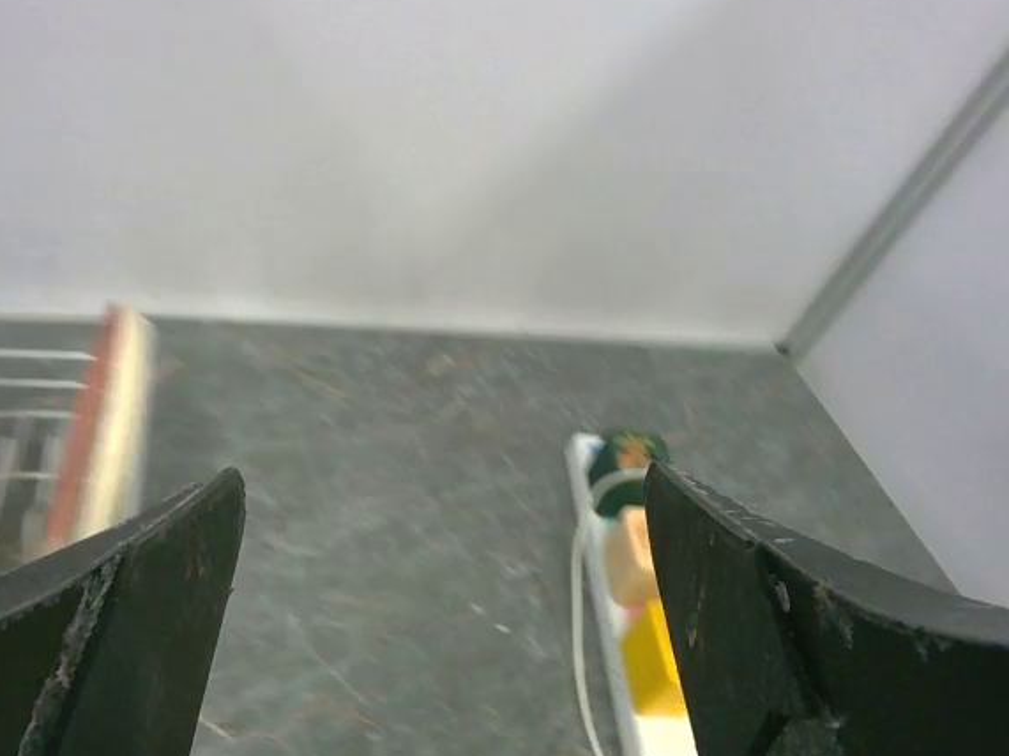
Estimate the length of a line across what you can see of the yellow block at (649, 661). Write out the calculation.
Physical size ≈ 7.1 cm
Edge pixels: (639, 615), (662, 716)
Size in the image = √((662 - 639)² + (716 - 615)²) = 104 px
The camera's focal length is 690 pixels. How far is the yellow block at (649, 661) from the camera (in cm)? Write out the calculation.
Depth = focal length · physical size / size in the image = 690 · 7.1 / 104 = 47.1 cm
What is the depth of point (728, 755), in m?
0.106
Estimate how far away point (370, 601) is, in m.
0.532
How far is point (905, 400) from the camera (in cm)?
80.2
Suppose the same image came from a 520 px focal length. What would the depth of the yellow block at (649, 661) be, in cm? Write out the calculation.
Depth = focal length · physical size / size in the image = 520 · 7.1 / 104 = 35.5 cm
